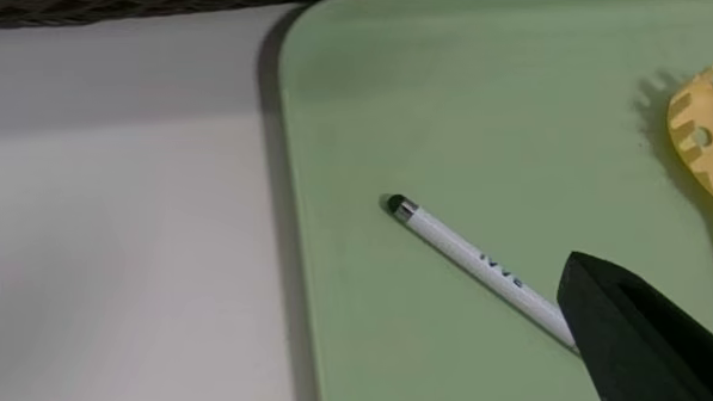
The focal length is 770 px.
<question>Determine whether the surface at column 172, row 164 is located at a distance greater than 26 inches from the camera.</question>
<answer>no</answer>
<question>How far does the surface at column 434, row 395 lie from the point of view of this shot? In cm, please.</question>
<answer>30.5</answer>
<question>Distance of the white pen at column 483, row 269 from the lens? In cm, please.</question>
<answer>31.9</answer>
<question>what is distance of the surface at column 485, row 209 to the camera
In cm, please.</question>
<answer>33.6</answer>
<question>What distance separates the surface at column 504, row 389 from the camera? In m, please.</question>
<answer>0.313</answer>
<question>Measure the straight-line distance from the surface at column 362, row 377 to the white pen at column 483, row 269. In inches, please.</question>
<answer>2.6</answer>
